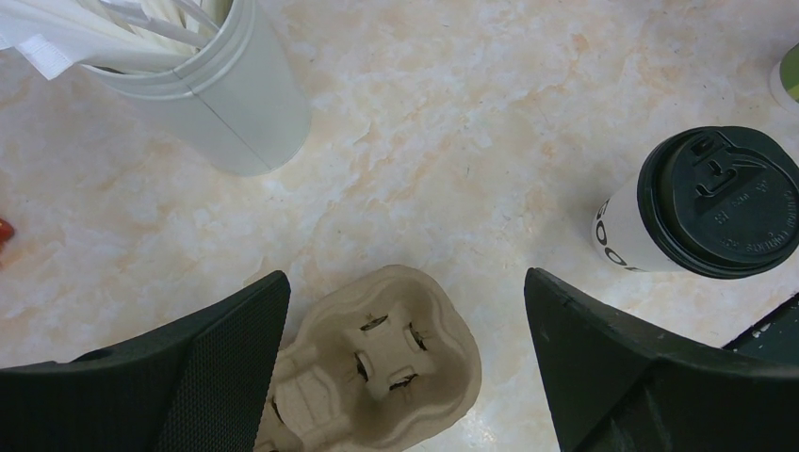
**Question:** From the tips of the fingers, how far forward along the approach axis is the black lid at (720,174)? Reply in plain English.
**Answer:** The approach-axis offset between the TCP and the black lid at (720,174) is 9 cm.

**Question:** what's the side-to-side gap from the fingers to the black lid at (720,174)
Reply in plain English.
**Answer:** Centering the tool tip on the black lid at (720,174) calls for a sideways translation of 18 cm right.

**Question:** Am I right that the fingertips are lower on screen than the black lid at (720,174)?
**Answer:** Yes.

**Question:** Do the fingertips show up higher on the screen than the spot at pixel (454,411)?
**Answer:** Yes.

